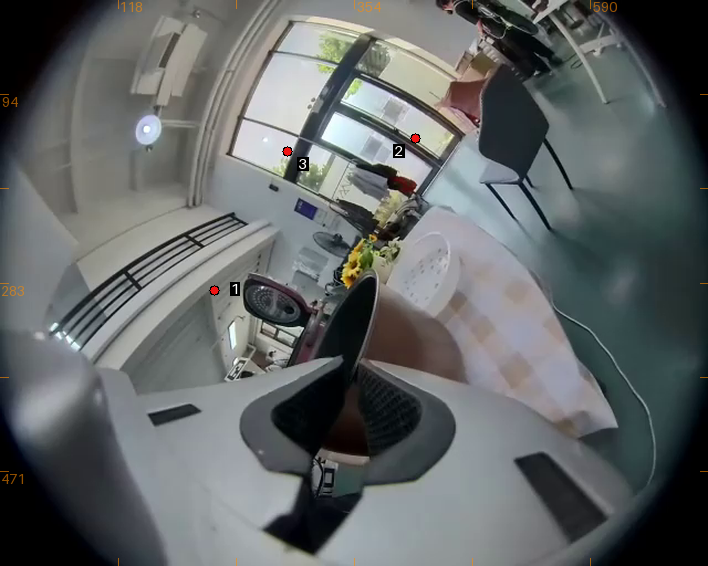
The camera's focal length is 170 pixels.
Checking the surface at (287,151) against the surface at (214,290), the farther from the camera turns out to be the surface at (287,151).
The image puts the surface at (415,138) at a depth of 2.42 m.
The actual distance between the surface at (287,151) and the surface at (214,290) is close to 2.95 m.
